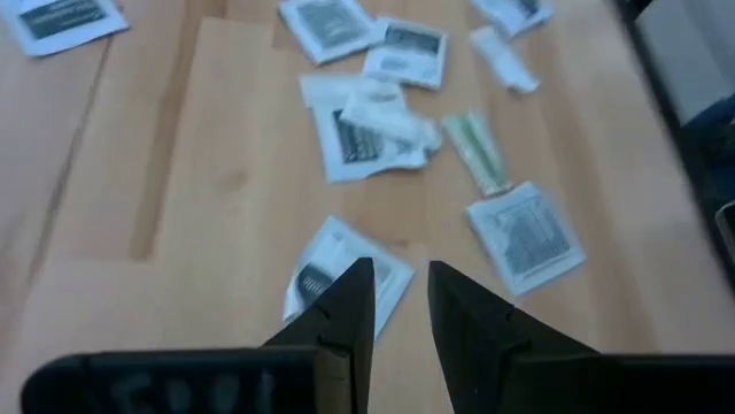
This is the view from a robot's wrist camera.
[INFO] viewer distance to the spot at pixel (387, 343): 0.170m
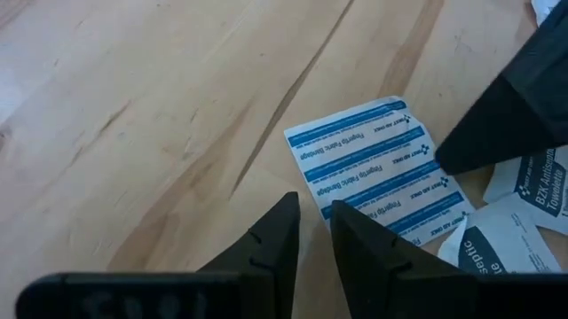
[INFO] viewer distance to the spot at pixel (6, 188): 0.097m
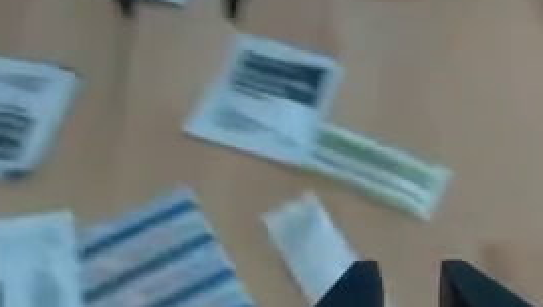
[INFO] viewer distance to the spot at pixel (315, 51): 0.283m
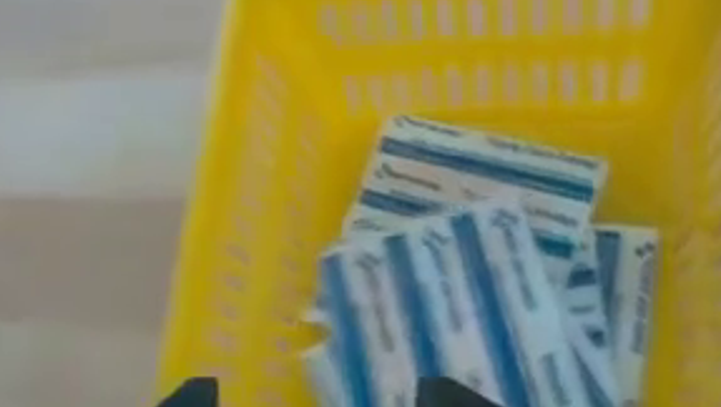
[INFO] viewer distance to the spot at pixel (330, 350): 0.209m
